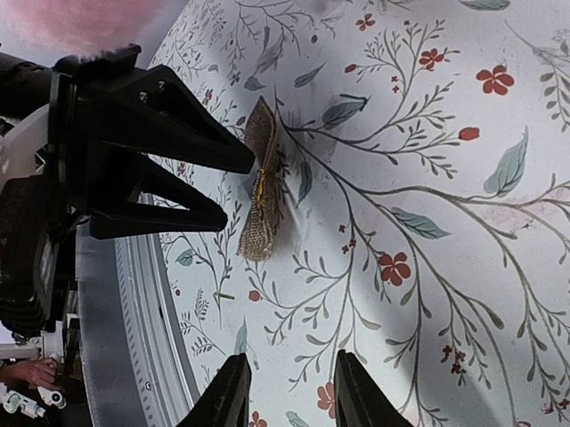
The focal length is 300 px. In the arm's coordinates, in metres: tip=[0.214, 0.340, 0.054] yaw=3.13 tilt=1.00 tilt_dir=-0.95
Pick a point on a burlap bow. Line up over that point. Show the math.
Burlap bow: at (256, 240)
Going straight down, the gripper lands at: (361, 347)
Error right in the image ≈ -0.064 m
Error up in the image ≈ 0.060 m
Image right, in the arm's axes = (cos(yaw), sin(yaw)) = (cos(3.13), sin(3.13)) = (-1.000, 0.012)
Image up, in the arm's axes = (-sin(yaw), cos(yaw)) = (-0.012, -1.000)
Move = error right × image right + error up × image up = -0.064 × (-1.000, 0.012) + 0.060 × (-0.012, -1.000) = (0.063, -0.061) m
Target = tip + move = (0.214, 0.340) + (0.063, -0.061) = (0.277, 0.279) m
Length of the move = √(0.063² + (-0.061)²) = 0.088 m
Already lined up (within 0.02 m)? 0.088 ≥ 0.02, so no
